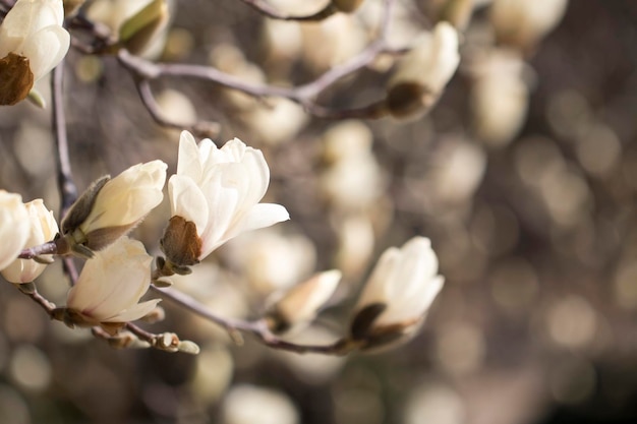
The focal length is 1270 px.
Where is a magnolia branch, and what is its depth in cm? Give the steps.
Location: (252, 326)
Endpoints: (151, 288), (354, 349)
Size in pixels = sqrt((354 - 151)**2 + (349 - 288)**2) = 212 px
True size ~ 11.3 cm
Depth = focal length * true size / size in pixels = 1270 * 11.3 / 212 = 67.7 cm
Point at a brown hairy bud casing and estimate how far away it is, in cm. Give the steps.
Location: (181, 242)
Endpoints: (175, 216), (187, 265)
Size in pixels = sqrt((187 - 175)**2 + (265 - 216)**2) = 50 px
True size ~ 2.2 cm
Depth = focal length * true size / size in pixels = 1270 * 2.2 / 50 = 55.9 cm
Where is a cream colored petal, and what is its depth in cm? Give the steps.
Location: (112, 280)
Endpoints: (78, 310), (145, 249)
Size in pixels = sqrt((145 - 78)**2 + (310 - 249)**2) = 91 px
True size ~ 3.8 cm
Depth = focal length * true size / size in pixels = 1270 * 3.8 / 91 = 53.0 cm
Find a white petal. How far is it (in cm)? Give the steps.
Location: (187, 201)
Endpoints: (172, 176), (204, 230)
Size in pixels = sqrt((204 - 172)**2 + (230 - 176)**2) = 63 px
True size ~ 2.6 cm
Depth = focal length * true size / size in pixels = 1270 * 2.6 / 63 = 52.4 cm
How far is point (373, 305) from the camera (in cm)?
68.6
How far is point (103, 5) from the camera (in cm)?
85.2
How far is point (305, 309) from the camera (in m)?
0.704
